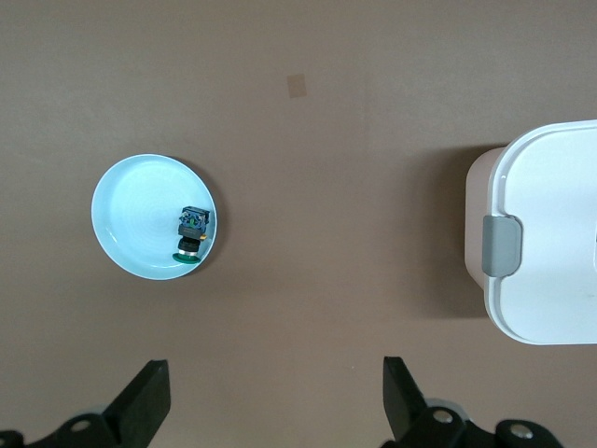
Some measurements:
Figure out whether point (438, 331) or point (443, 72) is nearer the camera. Point (443, 72).
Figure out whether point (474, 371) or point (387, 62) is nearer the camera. Point (387, 62).
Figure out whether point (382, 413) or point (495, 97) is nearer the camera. Point (495, 97).
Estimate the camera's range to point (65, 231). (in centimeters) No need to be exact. Roughly 55 cm.
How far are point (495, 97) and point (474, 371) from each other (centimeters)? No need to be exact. Roughly 41 cm.
